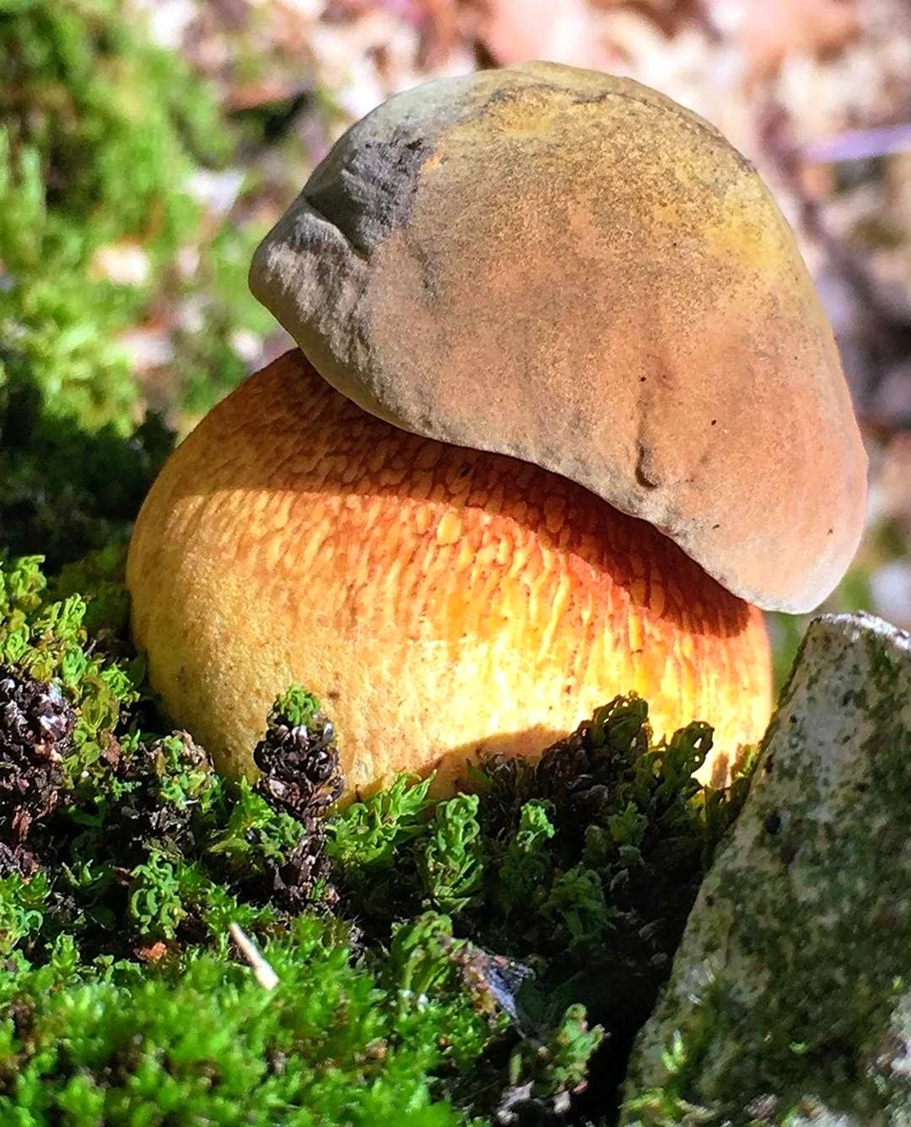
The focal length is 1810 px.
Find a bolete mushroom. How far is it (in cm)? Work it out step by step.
Position in the image: (505, 441)
Opposite edges: (212, 751), (753, 170)
Size in the image = √((753 − 212)² + (751 − 170)²) = 794 px
Physical size ≈ 8.0 cm
Distance = focal length × physical size ÷ size in the image = 1810 × 8.0 ÷ 794 = 18.2 cm
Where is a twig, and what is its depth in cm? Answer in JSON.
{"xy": [254, 958], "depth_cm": 16.1}
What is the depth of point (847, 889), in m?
0.159
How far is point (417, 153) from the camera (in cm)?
18.4
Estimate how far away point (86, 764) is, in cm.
18.5
